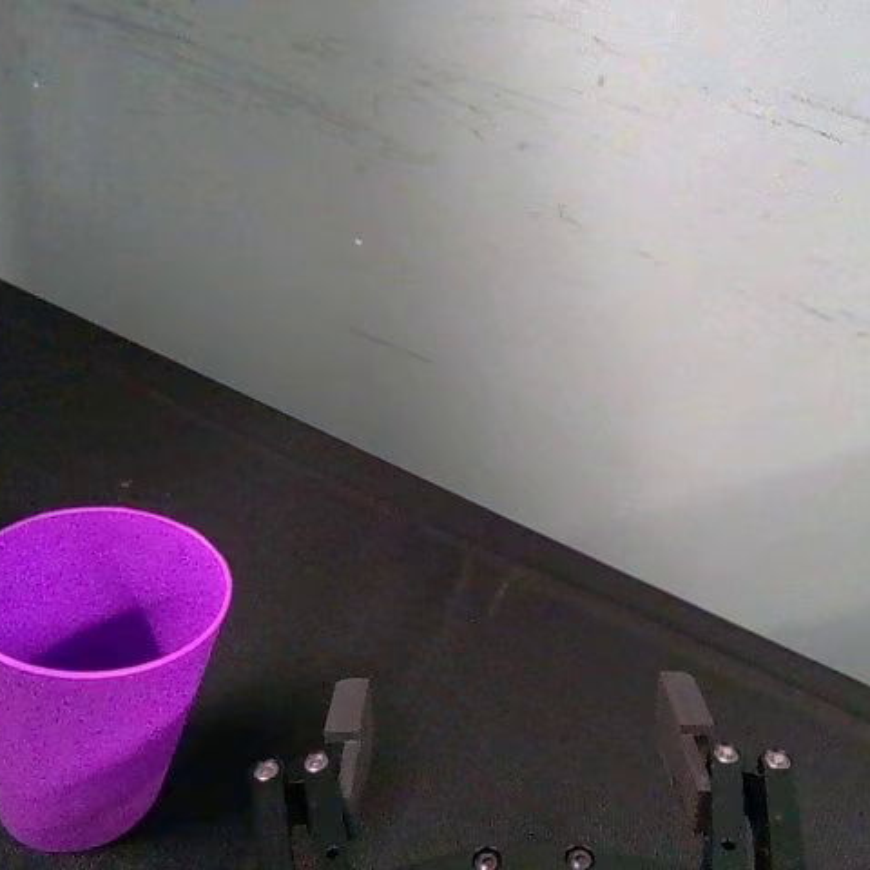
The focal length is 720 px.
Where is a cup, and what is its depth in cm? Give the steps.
Position in the image: (89, 611)
Endpoints: (71, 509), (141, 816)
Size in the image = sqrt((141 - 71)^2 + (816 - 509)^2) = 315 px
Physical size: about 9.6 cm
Depth = focal length * physical size / size in the image = 720 * 9.6 / 315 = 21.9 cm
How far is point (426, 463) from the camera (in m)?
0.778
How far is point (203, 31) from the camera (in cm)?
68.4
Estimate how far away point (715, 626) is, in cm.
39.9
